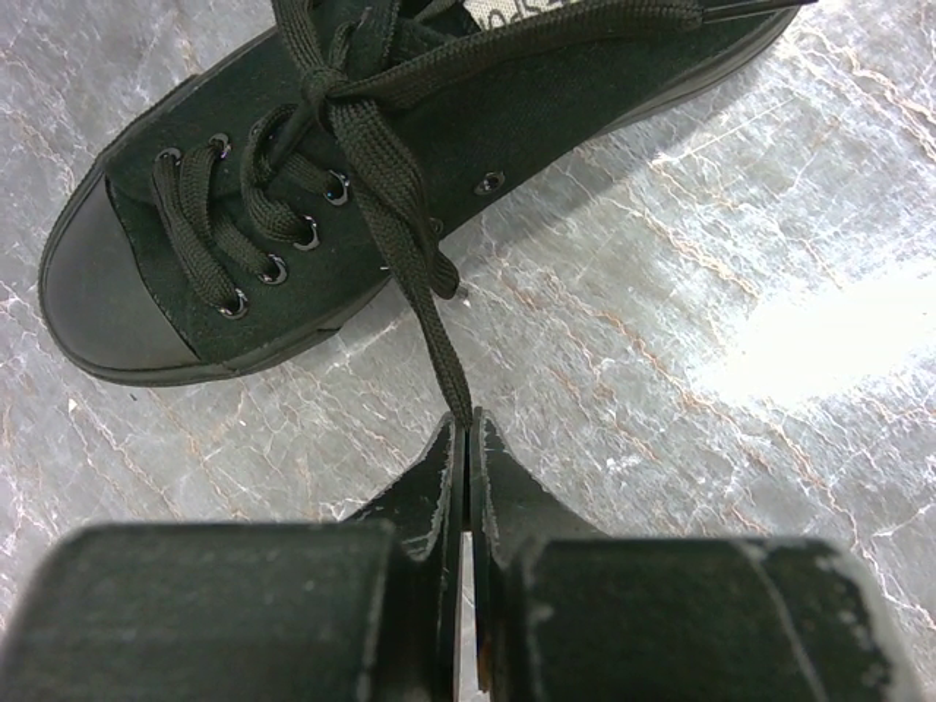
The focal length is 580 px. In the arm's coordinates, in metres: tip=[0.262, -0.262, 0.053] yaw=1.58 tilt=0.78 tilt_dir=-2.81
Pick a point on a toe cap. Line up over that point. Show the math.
Toe cap: at (106, 321)
Going straight down, the gripper lands at: (511, 390)
Offset right in the image ~ -0.113 m
Offset up in the image ~ 0.025 m
Image right, in the arm's axes = (cos(yaw), sin(yaw)) = (cos(1.58), sin(1.58)) = (-0.009, 1.000)
Image up, in the arm's axes = (-sin(yaw), cos(yaw)) = (-1.000, -0.009)
Move = offset right * image right + offset up * image up = -0.113 * (-0.009, 1.000) + 0.025 * (-1.000, -0.009) = (-0.024, -0.113) m
New position = tip + move = (0.262, -0.262) + (-0.024, -0.113) = (0.238, -0.375) m
Distance to move = sqrt((-0.024)**2 + (-0.113)**2) = 0.116 m
Lined up before moving (within 0.02 m)? 0.116 >= 0.02, so no
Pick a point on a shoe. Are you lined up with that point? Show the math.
Shoe: at (303, 174)
Going straight down, the gripper lands at: (511, 390)
Offset right in the image ~ -0.041 m
Offset up in the image ~ 0.064 m
Image right, in the arm's axes = (cos(yaw), sin(yaw)) = (cos(1.58), sin(1.58)) = (-0.009, 1.000)
Image up, in the arm's axes = (-sin(yaw), cos(yaw)) = (-1.000, -0.009)
Move = offset right * image right + offset up * image up = -0.041 * (-0.009, 1.000) + 0.064 * (-1.000, -0.009) = (-0.064, -0.042) m
New position = tip + move = (0.262, -0.262) + (-0.064, -0.042) = (0.198, -0.304) m
Distance to move = sqrt((-0.064)**2 + (-0.042)**2) = 0.077 m
Lined up (within 0.02 m)? 0.077 >= 0.02, so no
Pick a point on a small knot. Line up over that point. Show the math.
Small knot: at (323, 79)
Going straight down, the gripper lands at: (511, 390)
Offset right in the image ~ -0.019 m
Offset up in the image ~ 0.077 m
Image right, in the arm's axes = (cos(yaw), sin(yaw)) = (cos(1.58), sin(1.58)) = (-0.009, 1.000)
Image up, in the arm's axes = (-sin(yaw), cos(yaw)) = (-1.000, -0.009)
Move = offset right * image right + offset up * image up = -0.019 * (-0.009, 1.000) + 0.077 * (-1.000, -0.009) = (-0.077, -0.020) m
New position = tip + move = (0.262, -0.262) + (-0.077, -0.020) = (0.185, -0.282) m
Distance to move = sqrt((-0.077)**2 + (-0.020)**2) = 0.080 m
Lined up before moving (within 0.02 m)? 0.080 >= 0.02, so no
